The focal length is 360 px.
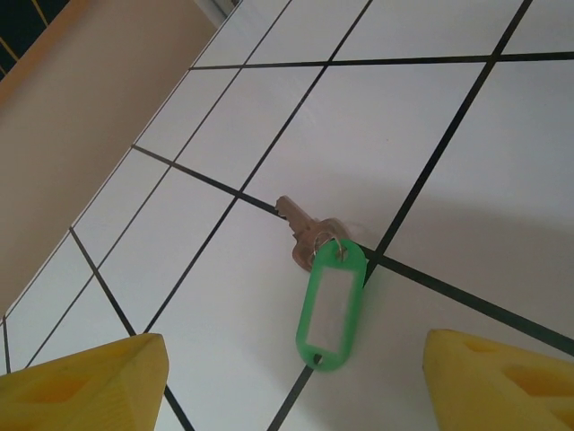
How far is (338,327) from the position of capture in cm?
12.7

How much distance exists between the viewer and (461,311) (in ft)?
0.36

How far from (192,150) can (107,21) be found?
208mm

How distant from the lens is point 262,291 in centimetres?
16.1

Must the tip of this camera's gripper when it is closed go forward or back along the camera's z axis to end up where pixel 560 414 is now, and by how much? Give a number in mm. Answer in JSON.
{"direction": "back", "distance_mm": 37}

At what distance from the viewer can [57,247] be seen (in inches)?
13.33

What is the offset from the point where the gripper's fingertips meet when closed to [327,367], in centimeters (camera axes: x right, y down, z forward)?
(1.3, 1.8, 3.2)

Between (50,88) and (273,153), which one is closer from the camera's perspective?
(273,153)

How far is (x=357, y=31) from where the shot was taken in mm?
221

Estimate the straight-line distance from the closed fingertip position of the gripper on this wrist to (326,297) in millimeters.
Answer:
41

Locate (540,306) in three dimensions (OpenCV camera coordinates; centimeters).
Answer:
(7.2, 2.5, 9.9)

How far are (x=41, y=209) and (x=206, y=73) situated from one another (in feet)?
0.71

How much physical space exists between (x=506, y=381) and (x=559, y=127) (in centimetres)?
9.9

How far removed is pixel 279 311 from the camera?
15.1cm

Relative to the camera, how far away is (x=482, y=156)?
0.13 m

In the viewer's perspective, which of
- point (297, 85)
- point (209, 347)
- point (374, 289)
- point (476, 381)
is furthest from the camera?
point (297, 85)

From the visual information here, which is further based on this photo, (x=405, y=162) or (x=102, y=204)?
(x=102, y=204)

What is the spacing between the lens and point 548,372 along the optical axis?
2.71 inches

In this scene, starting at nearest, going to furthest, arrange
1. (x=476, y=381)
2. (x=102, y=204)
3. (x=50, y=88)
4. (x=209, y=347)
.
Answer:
(x=476, y=381) < (x=209, y=347) < (x=102, y=204) < (x=50, y=88)

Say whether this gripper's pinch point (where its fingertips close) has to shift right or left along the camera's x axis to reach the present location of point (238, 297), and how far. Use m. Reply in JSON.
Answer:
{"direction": "left", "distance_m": 0.025}

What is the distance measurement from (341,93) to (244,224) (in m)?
0.09

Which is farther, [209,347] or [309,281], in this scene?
[209,347]

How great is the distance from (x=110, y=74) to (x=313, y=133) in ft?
0.95

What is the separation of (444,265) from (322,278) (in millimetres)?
43

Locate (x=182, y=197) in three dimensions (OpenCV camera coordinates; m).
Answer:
(-0.072, -0.015, 0.245)

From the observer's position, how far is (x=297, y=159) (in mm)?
193

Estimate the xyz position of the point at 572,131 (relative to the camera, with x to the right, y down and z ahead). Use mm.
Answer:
(96, -29, 117)
